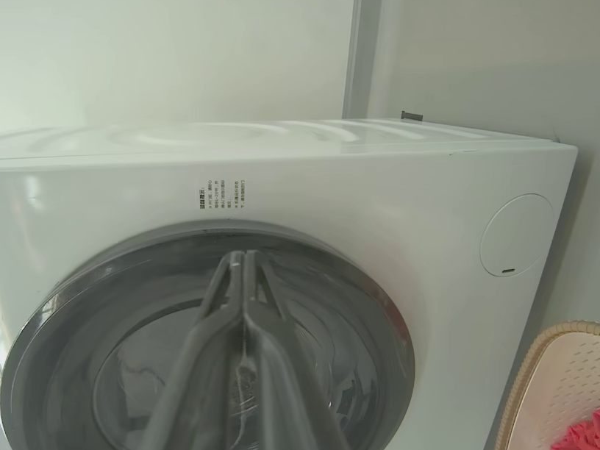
Q: At what distance from the camera does the basket at pixel 560,394 appear? Tell me briefly.
A: It's about 41.4 centimetres away.
Q: How far off is the basket at pixel 560,394 from the spot at pixel 187,204? Tell me briefly.
A: They're about 45.7 centimetres apart.
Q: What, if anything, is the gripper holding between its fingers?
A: Nothing visible
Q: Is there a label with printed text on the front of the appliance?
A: Yes, above the door
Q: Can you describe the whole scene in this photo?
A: A white front-loading washing machine with a round, dark glass door stands against pale walls, seen at a tilt. A grey gripper reaches in from the bottom edge in front of the door. At the lower right is part of a light-coloured basket with a tan rim and something pinkish-red inside.
